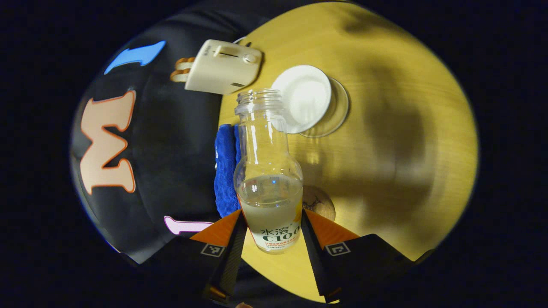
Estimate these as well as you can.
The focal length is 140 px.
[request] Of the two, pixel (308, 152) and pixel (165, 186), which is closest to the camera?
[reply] pixel (308, 152)
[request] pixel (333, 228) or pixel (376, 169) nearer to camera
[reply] pixel (333, 228)
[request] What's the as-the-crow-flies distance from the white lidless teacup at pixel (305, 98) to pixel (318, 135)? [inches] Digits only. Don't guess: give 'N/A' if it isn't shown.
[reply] 2.1
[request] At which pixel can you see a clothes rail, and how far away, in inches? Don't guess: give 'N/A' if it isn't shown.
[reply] N/A
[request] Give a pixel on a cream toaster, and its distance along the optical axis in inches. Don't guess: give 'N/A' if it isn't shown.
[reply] (222, 72), 8.5 inches
